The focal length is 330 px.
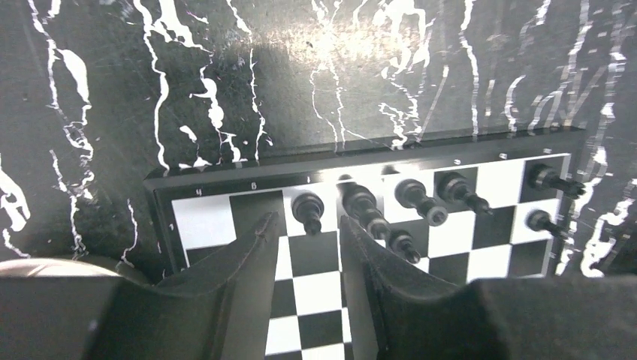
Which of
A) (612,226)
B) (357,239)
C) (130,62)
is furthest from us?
(612,226)

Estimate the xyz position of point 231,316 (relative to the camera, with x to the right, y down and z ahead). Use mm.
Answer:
(-16, 27, 65)

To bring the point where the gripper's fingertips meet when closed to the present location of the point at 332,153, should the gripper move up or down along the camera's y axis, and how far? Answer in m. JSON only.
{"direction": "up", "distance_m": 0.036}

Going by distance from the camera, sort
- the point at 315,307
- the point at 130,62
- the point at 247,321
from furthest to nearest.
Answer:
the point at 315,307, the point at 130,62, the point at 247,321

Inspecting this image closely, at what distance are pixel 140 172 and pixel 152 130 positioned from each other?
0.028m

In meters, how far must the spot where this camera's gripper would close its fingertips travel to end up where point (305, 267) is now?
0.075

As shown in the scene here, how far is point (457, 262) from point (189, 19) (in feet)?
0.755

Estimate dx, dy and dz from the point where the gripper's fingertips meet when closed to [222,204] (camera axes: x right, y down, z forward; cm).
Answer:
(-5.1, -0.5, 4.3)

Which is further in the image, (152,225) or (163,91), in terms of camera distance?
(152,225)

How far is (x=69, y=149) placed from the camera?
18.6 centimetres

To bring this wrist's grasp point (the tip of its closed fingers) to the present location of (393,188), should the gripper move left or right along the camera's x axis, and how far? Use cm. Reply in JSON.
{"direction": "right", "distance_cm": 5.3}

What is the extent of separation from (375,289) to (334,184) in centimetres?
12.9

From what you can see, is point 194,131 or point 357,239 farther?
point 194,131

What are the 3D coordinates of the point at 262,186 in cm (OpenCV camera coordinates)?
(-2.9, 0.2, 19.2)

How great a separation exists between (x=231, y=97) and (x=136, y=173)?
0.244ft

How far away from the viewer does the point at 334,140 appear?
0.206 metres

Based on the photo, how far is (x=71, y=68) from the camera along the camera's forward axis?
17.3cm

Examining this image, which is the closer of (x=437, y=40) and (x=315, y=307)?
(x=437, y=40)

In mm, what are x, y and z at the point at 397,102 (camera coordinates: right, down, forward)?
(53, -51, 204)

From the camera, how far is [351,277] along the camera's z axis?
105 mm

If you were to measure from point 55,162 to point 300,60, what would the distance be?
15.5 cm

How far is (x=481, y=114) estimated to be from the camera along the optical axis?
21.4cm

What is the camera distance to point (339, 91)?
0.646ft

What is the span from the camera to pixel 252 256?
93mm

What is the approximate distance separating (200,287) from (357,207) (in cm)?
13.4

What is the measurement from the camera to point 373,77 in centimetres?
19.7

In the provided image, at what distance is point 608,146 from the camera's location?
236 millimetres
